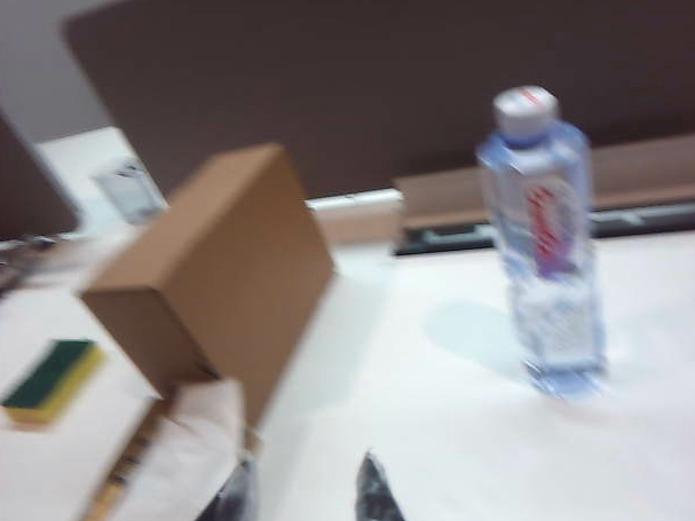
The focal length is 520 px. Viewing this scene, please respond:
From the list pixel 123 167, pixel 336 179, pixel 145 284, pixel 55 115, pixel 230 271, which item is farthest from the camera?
pixel 55 115

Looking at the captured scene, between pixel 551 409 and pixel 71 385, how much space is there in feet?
1.711

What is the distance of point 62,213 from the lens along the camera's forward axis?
94.2 cm

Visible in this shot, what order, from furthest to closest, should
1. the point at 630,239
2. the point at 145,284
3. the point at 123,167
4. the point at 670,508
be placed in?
the point at 123,167 > the point at 630,239 > the point at 145,284 > the point at 670,508

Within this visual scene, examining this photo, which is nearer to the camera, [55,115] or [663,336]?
[663,336]

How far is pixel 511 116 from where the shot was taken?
305 millimetres

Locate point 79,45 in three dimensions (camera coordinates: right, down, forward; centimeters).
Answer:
(-36.4, -29.3, 72.0)

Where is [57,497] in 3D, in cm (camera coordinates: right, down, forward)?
(-27.2, 22.2, 49.7)

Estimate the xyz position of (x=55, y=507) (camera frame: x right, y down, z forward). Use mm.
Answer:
(-269, 228, 487)

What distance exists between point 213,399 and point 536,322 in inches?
10.35

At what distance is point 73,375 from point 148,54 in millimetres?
417

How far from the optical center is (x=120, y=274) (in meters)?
0.425

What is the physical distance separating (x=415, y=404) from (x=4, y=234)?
3.065ft

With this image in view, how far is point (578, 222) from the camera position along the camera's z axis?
32.4cm

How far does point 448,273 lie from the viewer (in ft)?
1.908

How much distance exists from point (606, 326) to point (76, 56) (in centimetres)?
74.6

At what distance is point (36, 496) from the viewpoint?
1.665 feet

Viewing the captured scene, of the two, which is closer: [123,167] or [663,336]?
[663,336]

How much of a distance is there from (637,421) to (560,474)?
0.232 ft

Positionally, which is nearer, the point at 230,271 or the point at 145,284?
the point at 145,284

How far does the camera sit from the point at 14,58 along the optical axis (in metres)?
1.525

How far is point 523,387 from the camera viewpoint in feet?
1.407

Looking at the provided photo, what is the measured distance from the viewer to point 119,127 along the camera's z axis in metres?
0.796
